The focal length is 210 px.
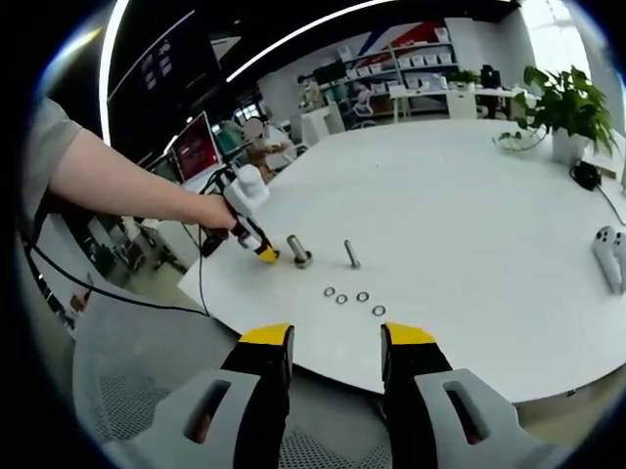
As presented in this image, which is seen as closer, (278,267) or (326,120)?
(278,267)

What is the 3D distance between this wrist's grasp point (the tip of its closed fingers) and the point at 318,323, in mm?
182

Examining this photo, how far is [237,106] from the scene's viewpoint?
3991 mm

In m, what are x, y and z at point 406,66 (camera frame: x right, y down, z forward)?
(1.781, -3.862, 3.337)

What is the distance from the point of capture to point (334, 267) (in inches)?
14.50

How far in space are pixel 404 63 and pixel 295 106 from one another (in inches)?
112.97

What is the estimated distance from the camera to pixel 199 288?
464 millimetres

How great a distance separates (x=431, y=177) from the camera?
48.1 cm

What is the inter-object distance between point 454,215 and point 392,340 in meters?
0.358

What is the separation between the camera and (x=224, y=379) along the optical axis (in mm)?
54

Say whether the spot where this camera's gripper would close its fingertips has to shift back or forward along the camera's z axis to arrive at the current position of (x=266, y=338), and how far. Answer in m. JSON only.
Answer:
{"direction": "back", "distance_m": 0.041}

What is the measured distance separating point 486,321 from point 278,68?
5.732 m

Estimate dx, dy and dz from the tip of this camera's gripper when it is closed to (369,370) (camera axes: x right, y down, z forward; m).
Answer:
(0.038, 0.112, 0.084)

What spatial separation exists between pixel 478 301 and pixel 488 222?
17.4 cm

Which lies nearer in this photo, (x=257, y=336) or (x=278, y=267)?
(x=257, y=336)

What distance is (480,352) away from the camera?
0.554ft

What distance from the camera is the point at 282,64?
3.741 meters

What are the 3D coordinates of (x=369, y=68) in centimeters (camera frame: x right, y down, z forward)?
(97.7, -401.8, 375.4)

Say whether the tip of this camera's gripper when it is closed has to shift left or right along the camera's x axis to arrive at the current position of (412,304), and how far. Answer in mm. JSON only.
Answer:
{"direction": "right", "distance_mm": 105}

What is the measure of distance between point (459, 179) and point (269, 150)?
7.076ft

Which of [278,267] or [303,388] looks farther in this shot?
[278,267]

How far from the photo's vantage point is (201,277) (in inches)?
19.59

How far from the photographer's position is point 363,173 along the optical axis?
2.039 ft

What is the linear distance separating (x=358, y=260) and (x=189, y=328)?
16.54 inches

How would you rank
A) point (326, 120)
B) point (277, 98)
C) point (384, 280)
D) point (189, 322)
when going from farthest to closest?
point (277, 98) > point (326, 120) > point (189, 322) > point (384, 280)

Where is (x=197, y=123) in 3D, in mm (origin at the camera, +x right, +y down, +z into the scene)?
(-531, -449, 621)

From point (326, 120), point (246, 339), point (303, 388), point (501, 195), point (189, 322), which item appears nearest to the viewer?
point (246, 339)
